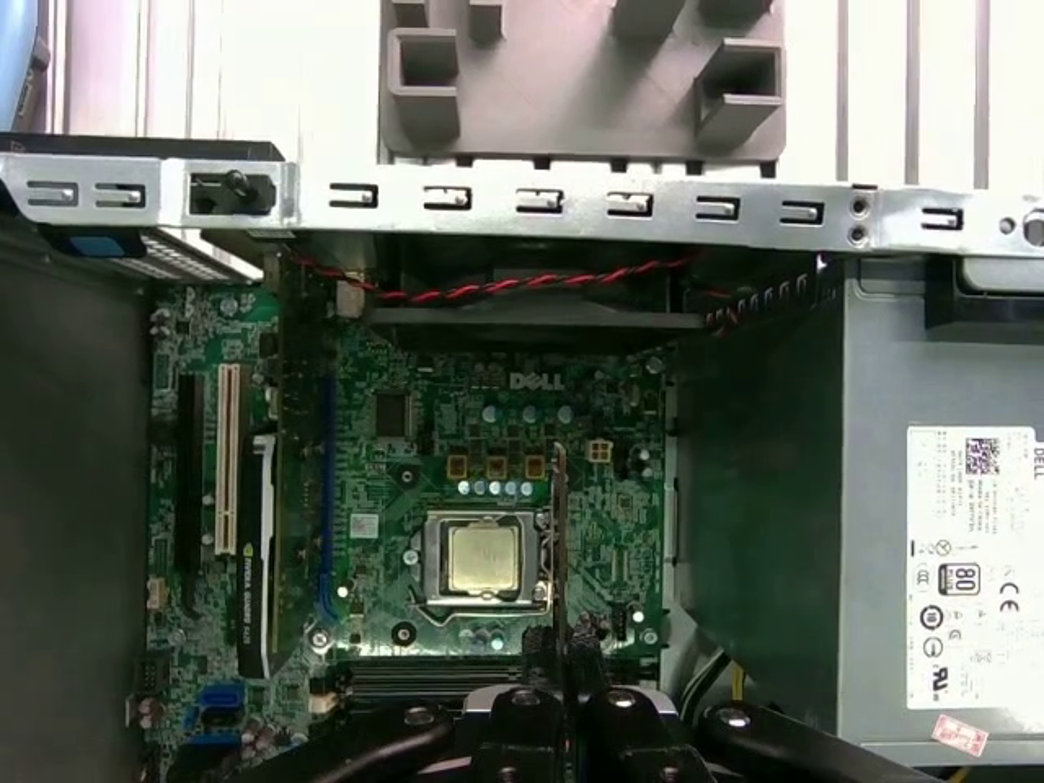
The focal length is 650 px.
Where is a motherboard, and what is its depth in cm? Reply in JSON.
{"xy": [349, 498], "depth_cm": 30.7}
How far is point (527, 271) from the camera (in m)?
0.168
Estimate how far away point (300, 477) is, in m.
0.258
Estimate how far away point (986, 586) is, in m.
0.178
